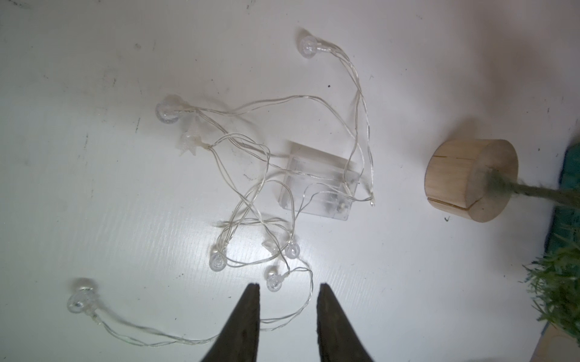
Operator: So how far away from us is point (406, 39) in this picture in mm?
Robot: In camera coordinates, point (406, 39) has a depth of 225 mm.
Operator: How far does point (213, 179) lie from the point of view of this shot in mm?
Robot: Relative to the camera, point (213, 179) sits at a depth of 187 mm.
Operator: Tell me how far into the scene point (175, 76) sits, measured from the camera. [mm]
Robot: Measured from the camera, point (175, 76) is 164 mm away.
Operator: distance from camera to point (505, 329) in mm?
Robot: From where the picture was taken, point (505, 329) is about 414 mm away.
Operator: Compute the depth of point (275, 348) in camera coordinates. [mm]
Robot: The camera sees point (275, 348) at a depth of 243 mm.
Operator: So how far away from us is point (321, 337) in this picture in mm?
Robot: The z-distance from the camera to point (321, 337) is 79 mm.
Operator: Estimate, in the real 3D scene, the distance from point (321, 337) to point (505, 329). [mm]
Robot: Point (321, 337) and point (505, 329) are 593 mm apart.
